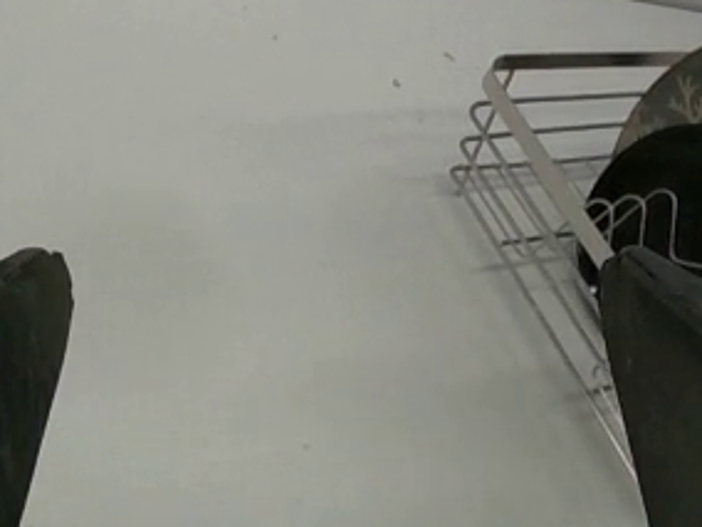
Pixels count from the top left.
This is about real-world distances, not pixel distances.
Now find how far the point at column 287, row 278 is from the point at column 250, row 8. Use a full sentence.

The distance of the point at column 250, row 8 from the point at column 287, row 278 is about 0.237m.

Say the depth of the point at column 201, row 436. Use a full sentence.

Relative to the camera, the point at column 201, row 436 sits at a depth of 0.475m.

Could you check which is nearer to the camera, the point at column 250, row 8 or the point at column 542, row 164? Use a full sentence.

Of the point at column 250, row 8 and the point at column 542, row 164, the camera is closer to the point at column 542, row 164.

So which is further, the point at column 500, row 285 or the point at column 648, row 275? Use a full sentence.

Between the point at column 500, row 285 and the point at column 648, row 275, the one lying at greater depth is the point at column 500, row 285.

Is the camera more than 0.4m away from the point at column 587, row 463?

Yep

